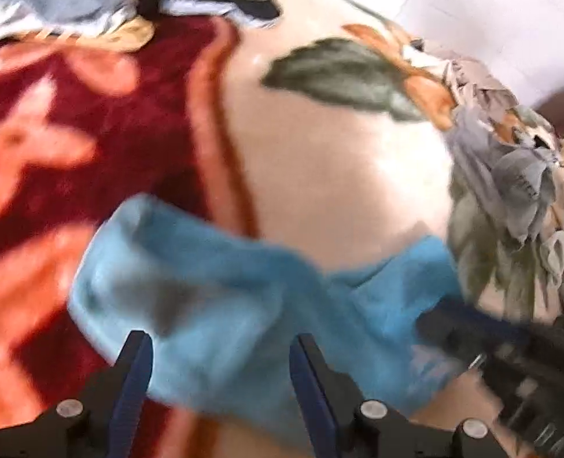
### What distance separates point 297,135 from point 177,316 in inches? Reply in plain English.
Around 6.3 inches.

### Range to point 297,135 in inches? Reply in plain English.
Its depth is about 10.0 inches.

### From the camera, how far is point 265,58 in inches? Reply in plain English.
Looks like 11.8 inches.

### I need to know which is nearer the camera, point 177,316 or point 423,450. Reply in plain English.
Closer: point 423,450

